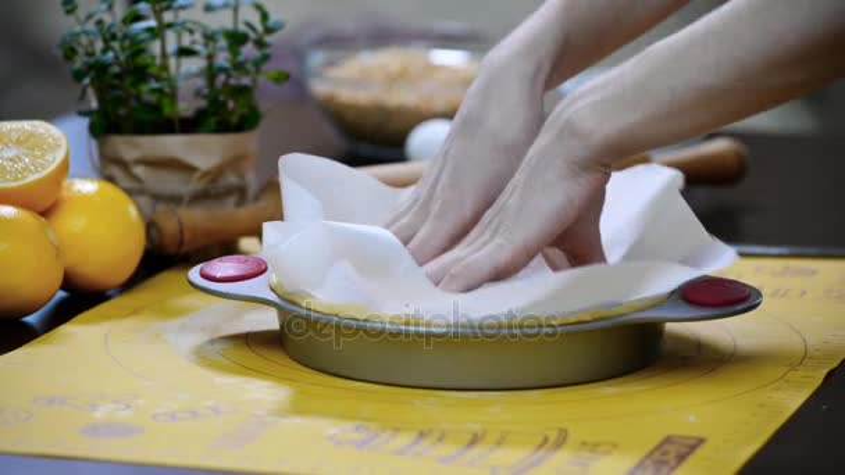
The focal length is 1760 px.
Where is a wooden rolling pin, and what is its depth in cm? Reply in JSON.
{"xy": [402, 175], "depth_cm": 133.4}
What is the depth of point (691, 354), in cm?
105.3
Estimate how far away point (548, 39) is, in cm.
114.2
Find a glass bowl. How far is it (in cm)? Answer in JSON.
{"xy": [389, 88], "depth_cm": 160.7}
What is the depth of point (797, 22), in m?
0.963
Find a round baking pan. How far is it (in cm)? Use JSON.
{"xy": [471, 343], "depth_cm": 97.7}
